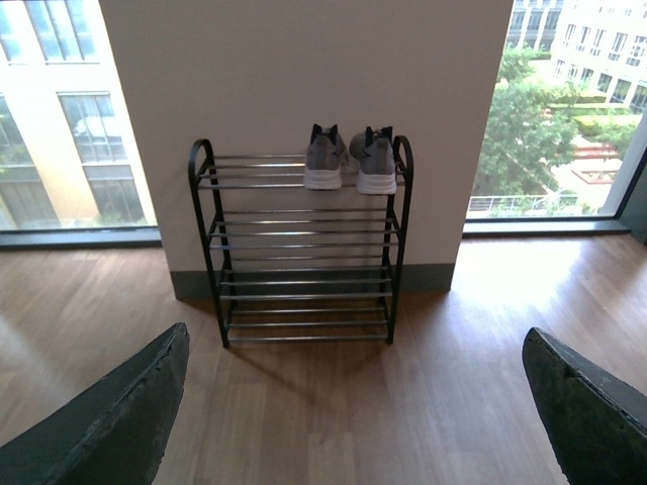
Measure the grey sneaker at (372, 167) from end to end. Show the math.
True span: about 14.2 cm
Opposite edges: (369, 126), (375, 193)
Span in the image = sqrt((375 - 369)^2 + (193 - 126)^2) = 67 px
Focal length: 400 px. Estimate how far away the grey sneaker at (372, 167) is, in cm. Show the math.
Depth = focal length * true span / span in the image = 400 * 14.2 / 67 = 84.8 cm
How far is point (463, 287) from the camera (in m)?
1.33
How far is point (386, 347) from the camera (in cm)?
110.1
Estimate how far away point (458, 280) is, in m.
1.36
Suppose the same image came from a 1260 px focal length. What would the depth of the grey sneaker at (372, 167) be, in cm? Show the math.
Depth = focal length * true span / span in the image = 1260 * 14.2 / 67 = 267.0 cm
